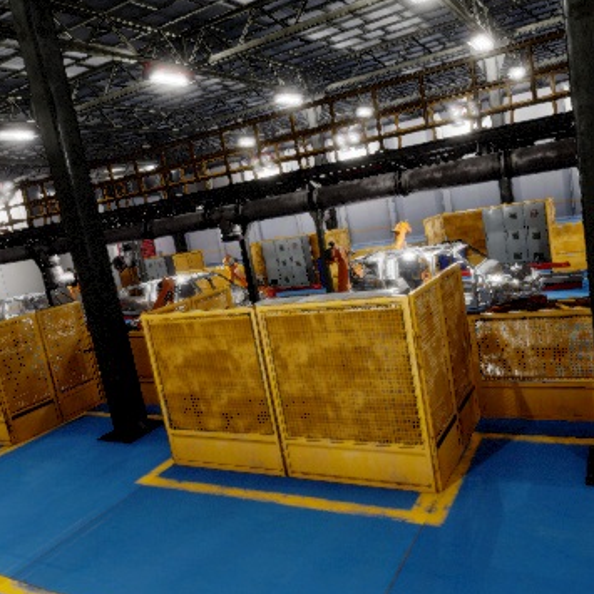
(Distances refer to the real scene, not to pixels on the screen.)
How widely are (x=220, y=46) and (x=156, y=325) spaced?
13555mm

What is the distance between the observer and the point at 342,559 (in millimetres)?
5114

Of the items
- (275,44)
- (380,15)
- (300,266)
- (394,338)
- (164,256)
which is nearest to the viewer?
(394,338)

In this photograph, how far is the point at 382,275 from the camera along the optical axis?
12.8 metres

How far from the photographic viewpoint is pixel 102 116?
25394 millimetres

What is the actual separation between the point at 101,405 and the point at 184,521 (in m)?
5.93

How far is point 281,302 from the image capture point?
22.5 ft

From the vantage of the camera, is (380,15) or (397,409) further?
(380,15)

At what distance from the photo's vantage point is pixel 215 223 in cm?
1303

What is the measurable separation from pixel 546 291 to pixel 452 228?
6363mm

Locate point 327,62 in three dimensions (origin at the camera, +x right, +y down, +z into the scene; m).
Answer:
(1.33, -9.76, 22.08)

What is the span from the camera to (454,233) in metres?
20.0

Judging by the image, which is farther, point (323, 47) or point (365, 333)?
point (323, 47)

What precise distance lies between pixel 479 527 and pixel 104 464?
580cm

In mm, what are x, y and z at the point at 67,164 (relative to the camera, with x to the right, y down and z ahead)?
(-3609, -2111, 8723)

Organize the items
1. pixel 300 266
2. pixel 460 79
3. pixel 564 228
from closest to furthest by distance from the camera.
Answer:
pixel 564 228 < pixel 300 266 < pixel 460 79

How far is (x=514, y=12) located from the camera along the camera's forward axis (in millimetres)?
19560

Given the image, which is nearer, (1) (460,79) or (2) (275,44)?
(2) (275,44)

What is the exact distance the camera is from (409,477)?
6030 millimetres

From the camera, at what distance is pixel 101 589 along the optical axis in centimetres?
544

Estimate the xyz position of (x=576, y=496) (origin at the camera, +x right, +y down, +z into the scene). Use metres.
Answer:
(2.85, 2.02, 5.31)

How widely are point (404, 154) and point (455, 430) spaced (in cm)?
620

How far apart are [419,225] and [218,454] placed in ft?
105
